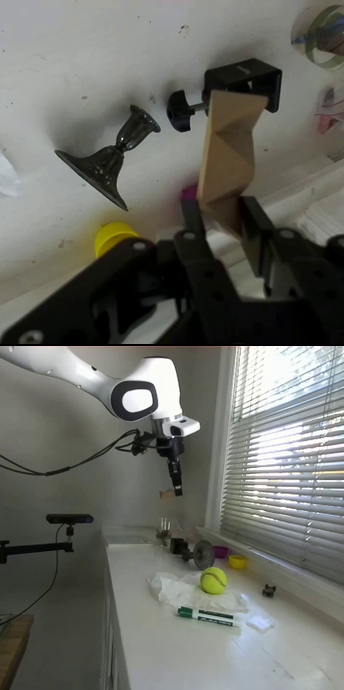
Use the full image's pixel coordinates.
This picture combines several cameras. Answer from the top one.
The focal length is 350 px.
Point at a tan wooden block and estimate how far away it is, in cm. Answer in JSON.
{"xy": [229, 152], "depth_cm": 15.6}
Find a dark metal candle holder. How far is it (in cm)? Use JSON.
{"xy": [107, 164], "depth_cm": 35.3}
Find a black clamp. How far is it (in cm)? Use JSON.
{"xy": [244, 76], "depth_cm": 37.3}
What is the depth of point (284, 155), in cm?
53.2
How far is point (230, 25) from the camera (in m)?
0.377
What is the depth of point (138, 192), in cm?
45.4
